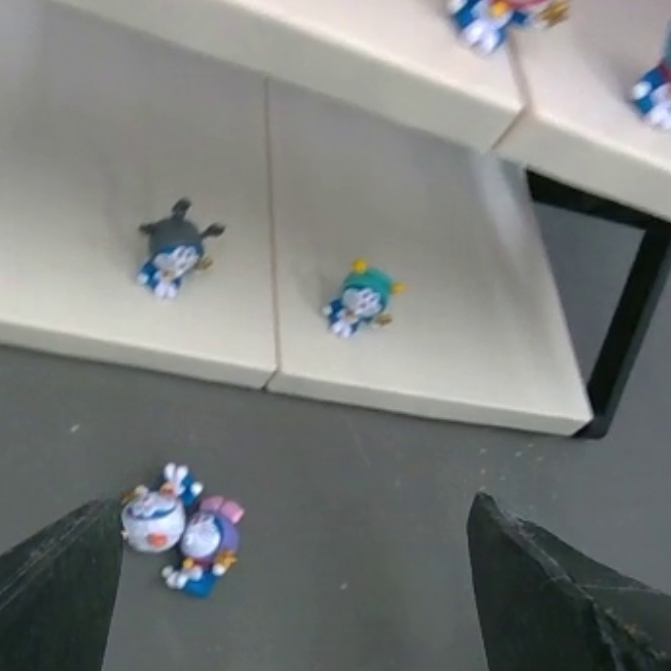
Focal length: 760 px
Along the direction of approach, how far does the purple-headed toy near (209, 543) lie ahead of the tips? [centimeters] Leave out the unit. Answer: 11.2
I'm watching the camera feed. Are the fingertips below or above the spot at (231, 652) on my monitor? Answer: above
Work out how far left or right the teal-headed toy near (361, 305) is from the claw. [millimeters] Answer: right 39
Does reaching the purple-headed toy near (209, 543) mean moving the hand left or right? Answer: left
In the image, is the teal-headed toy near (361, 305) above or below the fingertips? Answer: above
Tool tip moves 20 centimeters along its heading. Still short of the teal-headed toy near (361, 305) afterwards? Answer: yes
